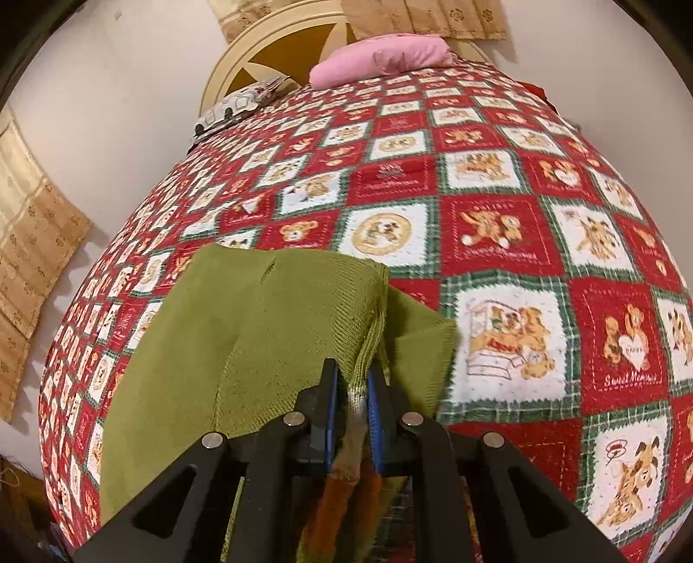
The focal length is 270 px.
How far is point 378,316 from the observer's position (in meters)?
0.127

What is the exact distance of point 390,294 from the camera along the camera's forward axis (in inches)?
6.47

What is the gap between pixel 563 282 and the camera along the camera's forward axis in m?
0.136

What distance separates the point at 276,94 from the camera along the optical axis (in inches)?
42.68

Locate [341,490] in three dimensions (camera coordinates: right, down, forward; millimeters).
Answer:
(-3, 73, 83)

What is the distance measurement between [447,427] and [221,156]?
33.50 inches

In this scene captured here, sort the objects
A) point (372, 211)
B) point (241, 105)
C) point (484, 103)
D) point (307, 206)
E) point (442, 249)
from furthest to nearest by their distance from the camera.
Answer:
point (241, 105) > point (484, 103) > point (307, 206) > point (372, 211) > point (442, 249)

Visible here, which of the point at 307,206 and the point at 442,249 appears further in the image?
the point at 307,206

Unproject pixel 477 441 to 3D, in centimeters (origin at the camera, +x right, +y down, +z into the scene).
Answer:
(3.8, 4.2, 6.4)

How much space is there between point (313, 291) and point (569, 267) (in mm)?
174

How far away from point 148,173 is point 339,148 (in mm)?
2129

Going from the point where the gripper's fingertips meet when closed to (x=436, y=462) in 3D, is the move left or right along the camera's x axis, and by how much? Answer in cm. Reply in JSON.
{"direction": "right", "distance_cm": 2.1}

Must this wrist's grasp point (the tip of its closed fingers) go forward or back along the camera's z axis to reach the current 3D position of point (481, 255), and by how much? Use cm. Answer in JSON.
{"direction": "forward", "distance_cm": 3.8}

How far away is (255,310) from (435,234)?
0.140m

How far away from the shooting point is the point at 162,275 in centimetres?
32.0

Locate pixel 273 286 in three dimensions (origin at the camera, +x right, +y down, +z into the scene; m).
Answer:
(-0.045, -0.007, 0.153)

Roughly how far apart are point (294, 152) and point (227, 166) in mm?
230

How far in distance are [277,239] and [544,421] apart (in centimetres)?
26.9

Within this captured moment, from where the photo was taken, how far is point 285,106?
0.822 meters

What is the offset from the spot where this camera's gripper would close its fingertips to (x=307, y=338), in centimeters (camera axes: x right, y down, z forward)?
(-2.1, -1.8, -0.4)

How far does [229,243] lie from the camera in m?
0.294

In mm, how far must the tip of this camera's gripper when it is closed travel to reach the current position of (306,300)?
44

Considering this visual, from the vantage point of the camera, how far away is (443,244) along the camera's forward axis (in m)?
0.185

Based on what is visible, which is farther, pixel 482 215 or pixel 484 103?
pixel 484 103

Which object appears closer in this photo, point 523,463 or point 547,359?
point 523,463

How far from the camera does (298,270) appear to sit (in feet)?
0.502

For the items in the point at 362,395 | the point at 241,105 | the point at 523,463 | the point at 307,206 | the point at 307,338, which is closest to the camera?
the point at 523,463
